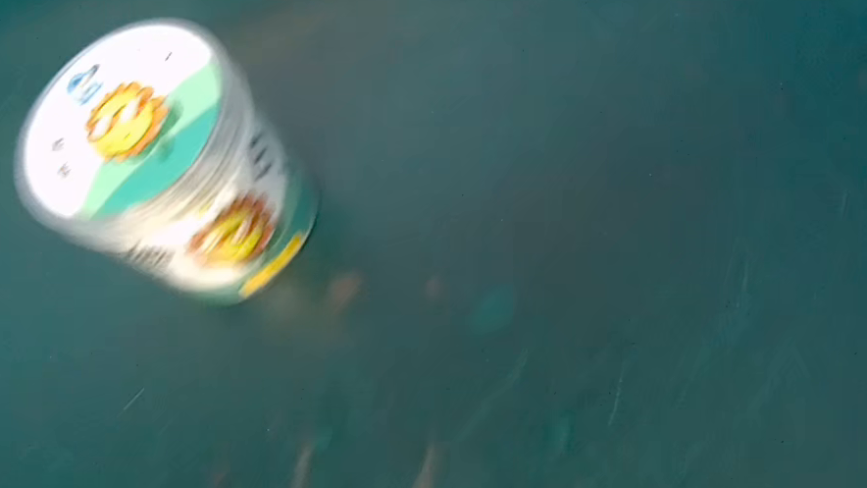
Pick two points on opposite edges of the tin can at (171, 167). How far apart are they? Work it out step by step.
Actual size ~ 8.2 cm
Opposite edges: (123, 259), (230, 58)
Size in pixels = sqrt((230 - 123)**2 + (259 - 58)**2) = 228 px
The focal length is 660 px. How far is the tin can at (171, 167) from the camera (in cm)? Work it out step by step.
Distance from the camera = focal length * actual size / size in pixels = 660 * 8.2 / 228 = 23.7 cm
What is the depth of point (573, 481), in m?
0.250
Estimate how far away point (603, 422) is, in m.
0.257
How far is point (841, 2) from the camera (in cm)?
32.1
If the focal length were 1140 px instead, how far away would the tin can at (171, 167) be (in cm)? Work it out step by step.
Distance from the camera = focal length * actual size / size in pixels = 1140 * 8.2 / 228 = 41.0 cm
